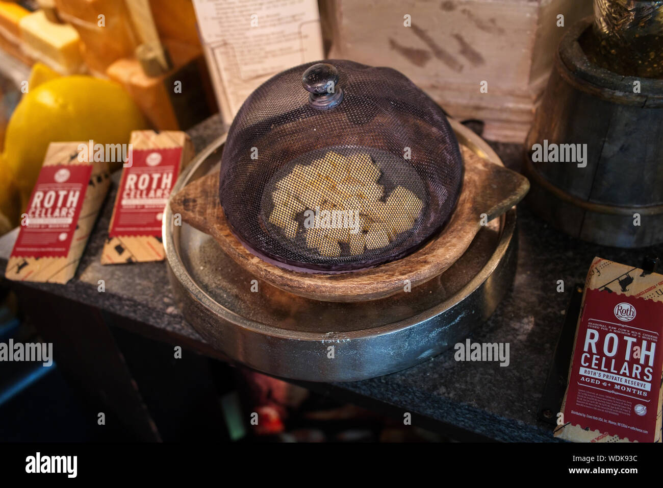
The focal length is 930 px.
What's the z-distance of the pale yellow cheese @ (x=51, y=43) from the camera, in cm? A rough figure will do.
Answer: ~121 cm
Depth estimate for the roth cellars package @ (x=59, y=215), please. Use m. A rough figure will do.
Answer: ~0.90 m
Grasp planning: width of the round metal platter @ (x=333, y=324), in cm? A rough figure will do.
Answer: ~27 cm
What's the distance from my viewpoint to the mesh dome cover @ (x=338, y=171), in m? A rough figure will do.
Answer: ~0.74 m
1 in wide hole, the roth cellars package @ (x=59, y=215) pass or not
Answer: Nope
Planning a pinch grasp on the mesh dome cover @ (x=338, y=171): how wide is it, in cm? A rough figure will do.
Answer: ~19 cm
